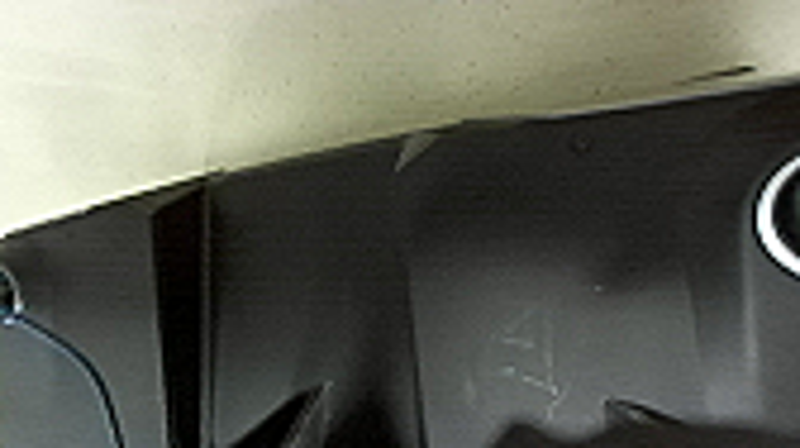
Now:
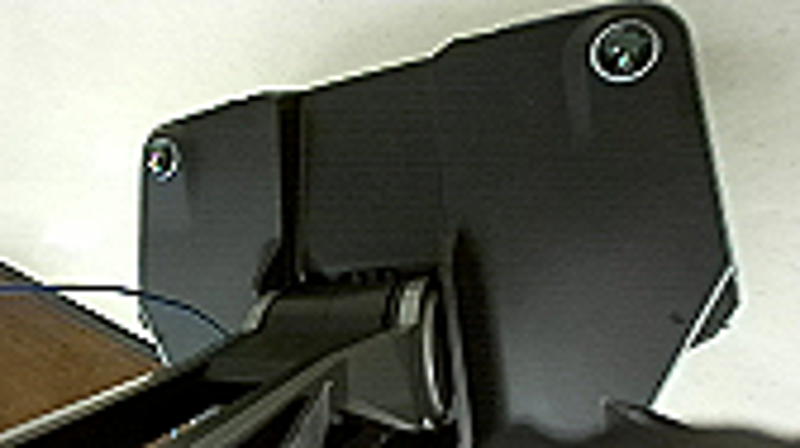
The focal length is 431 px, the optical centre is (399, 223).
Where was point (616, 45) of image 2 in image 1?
out of view
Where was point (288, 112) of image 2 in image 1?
[169, 228]
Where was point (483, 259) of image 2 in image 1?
out of view
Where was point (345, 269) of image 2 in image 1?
out of view
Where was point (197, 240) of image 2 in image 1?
[57, 427]
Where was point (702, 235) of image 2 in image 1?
out of view
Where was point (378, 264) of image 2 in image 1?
out of view
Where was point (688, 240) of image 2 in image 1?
out of view
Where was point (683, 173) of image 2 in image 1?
out of view
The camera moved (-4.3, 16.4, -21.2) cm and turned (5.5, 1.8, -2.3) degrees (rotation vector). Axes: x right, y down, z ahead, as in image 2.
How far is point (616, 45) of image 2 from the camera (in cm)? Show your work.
In image 1: out of view, so can't triangulate
Depth ≈ 37.7 cm
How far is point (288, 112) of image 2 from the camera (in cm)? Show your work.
In image 1: (169, 228)
Lens distortion: small
Without the rotation = (169, 228) rotated by (-5.5, -1.8, 2.3) degrees = (149, 260)
Parallax in y = 260 - 112 = 148 px
Pixels from centre = 260 - 223 = 37 px
Depth = (focal length × move down - pixels from centre × move ahead) / parallax = (431 × 16.4 - 37 × (-21.2)) / 148 = (7068.4 - (-784.4)) / 148 = 7852.8 / 148 = 53.1 cm
